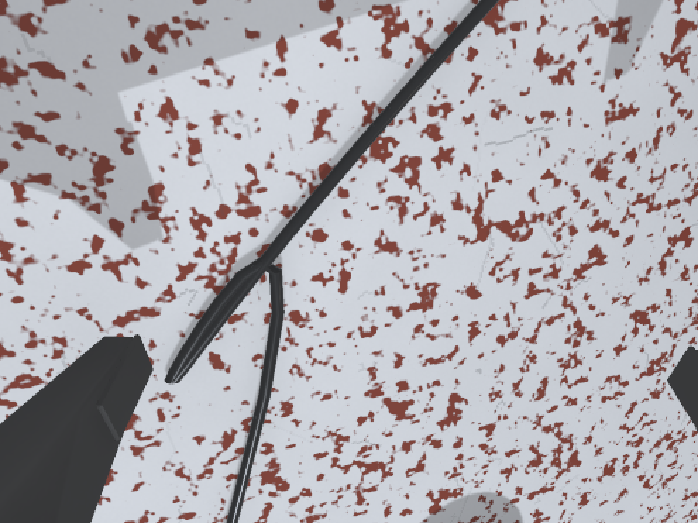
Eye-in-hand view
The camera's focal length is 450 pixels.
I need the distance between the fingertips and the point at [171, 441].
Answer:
The distance from the fingertips to the point at [171, 441] is 7.6 cm.
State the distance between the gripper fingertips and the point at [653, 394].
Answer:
The gap between the jaw tips and the point at [653, 394] is about 13.1 cm.
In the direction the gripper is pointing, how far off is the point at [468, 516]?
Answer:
The gripper's remaining advance to be level with the point at [468, 516] is 1.4 cm.
